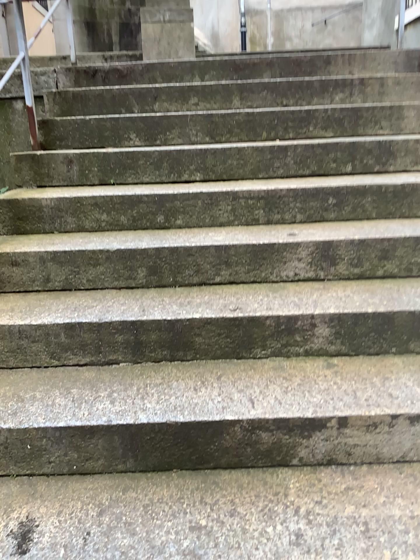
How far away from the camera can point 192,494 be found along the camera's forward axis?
1.22 meters

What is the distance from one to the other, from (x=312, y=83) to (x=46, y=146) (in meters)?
1.60

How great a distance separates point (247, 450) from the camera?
51.1 inches

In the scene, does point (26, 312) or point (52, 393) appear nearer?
point (52, 393)

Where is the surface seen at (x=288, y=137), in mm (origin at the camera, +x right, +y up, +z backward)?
(433, 740, -2533)

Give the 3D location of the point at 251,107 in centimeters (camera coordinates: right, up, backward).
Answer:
(25, 97, -270)

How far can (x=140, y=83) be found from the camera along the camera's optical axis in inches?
113

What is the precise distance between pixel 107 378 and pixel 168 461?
0.34 meters

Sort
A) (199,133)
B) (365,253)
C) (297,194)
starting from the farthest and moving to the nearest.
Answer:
1. (199,133)
2. (297,194)
3. (365,253)

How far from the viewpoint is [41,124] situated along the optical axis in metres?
2.56

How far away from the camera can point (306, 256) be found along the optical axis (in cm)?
179

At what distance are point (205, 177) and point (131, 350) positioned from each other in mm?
1088

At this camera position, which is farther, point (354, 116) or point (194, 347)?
point (354, 116)

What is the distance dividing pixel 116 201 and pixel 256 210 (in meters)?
0.63

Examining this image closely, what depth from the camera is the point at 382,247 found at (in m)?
1.80

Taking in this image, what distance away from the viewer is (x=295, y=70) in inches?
114

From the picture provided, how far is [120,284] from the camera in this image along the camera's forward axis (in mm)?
1785

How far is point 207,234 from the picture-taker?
1915mm

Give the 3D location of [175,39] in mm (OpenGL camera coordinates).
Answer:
(-322, 2213, -4395)

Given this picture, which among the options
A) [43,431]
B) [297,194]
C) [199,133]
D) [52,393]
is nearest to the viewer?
[43,431]

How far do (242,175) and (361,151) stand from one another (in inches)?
25.3

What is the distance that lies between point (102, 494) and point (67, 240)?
988mm

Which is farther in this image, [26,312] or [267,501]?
[26,312]
